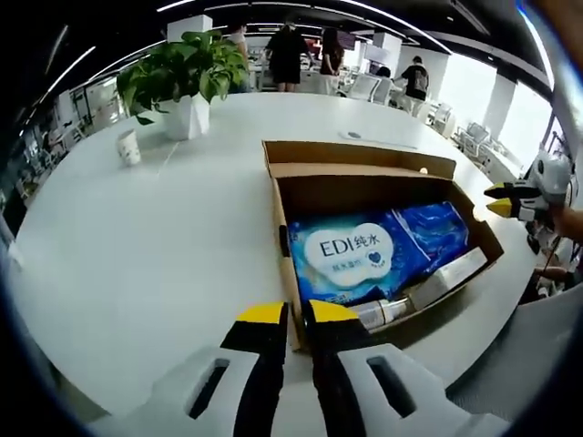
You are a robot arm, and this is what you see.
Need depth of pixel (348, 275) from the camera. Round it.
Approximately 19cm.

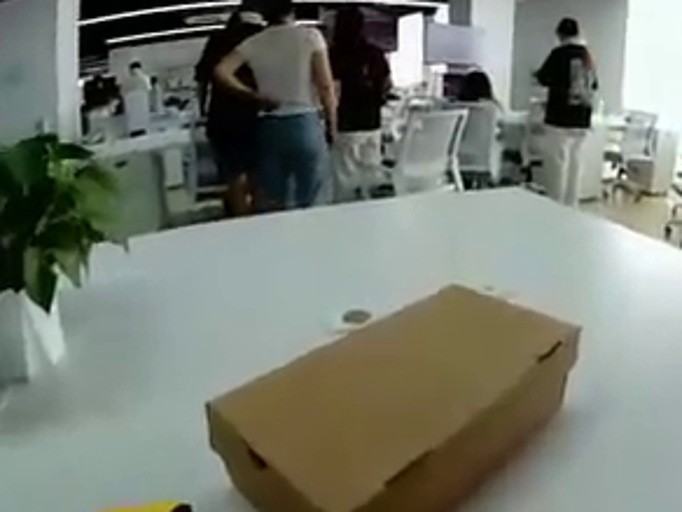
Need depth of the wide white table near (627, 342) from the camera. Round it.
Approximately 54cm.

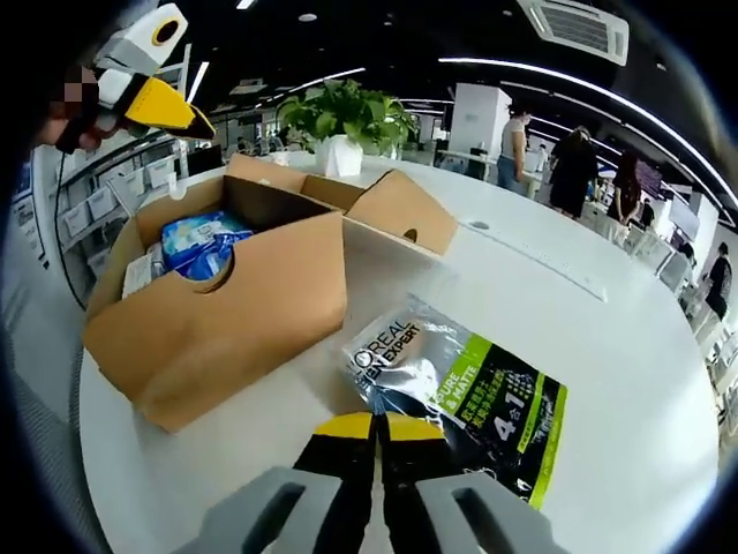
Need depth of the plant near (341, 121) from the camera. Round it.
Approximately 50cm.

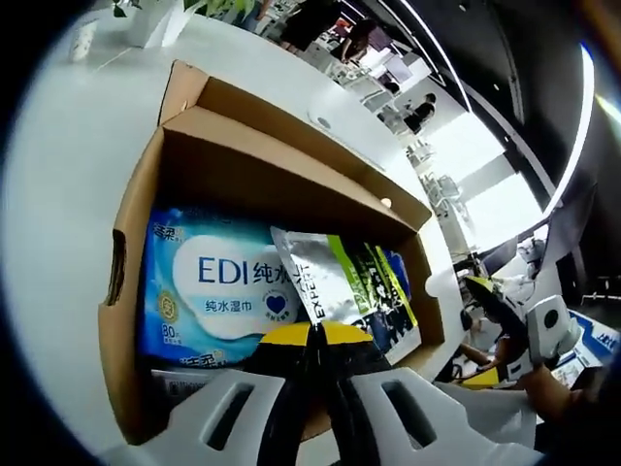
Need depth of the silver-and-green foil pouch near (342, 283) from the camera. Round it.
Approximately 15cm.

